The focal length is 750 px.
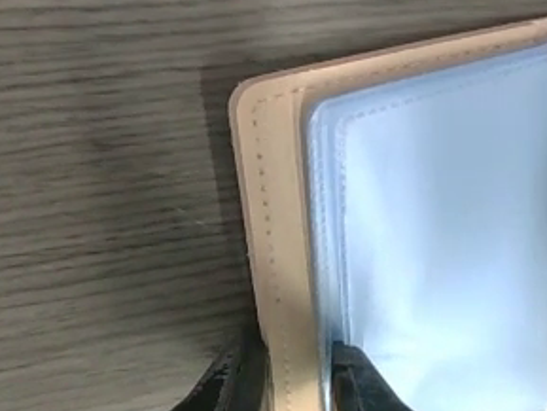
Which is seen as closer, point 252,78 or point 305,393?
point 252,78

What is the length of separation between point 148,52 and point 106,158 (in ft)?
0.061

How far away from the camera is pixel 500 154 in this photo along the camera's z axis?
0.466 feet

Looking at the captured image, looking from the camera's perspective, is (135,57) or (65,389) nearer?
(135,57)

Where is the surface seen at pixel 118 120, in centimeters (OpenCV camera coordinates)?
(-2.5, -1.4, 12.3)

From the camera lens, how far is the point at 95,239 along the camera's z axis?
0.427 ft

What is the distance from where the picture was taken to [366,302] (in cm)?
14.7

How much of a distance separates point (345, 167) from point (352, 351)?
0.033 metres

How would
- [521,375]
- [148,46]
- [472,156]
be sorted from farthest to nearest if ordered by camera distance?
1. [521,375]
2. [472,156]
3. [148,46]

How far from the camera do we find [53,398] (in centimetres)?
14.1

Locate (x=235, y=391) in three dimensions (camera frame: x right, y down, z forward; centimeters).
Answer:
(-0.6, 2.7, 10.8)

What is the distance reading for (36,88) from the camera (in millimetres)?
117

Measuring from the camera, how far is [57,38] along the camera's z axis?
0.115 metres

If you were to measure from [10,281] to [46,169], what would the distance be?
0.070 feet

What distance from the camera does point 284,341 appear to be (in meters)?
0.147

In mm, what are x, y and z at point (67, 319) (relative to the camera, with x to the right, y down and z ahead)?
(-37, 21, 135)

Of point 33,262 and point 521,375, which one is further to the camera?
point 521,375

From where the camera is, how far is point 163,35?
0.119 meters

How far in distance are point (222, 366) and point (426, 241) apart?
0.049 metres

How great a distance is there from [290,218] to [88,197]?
0.036m

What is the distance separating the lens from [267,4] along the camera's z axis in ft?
0.400

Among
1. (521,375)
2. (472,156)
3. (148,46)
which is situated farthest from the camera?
(521,375)

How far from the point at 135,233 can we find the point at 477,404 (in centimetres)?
9.2
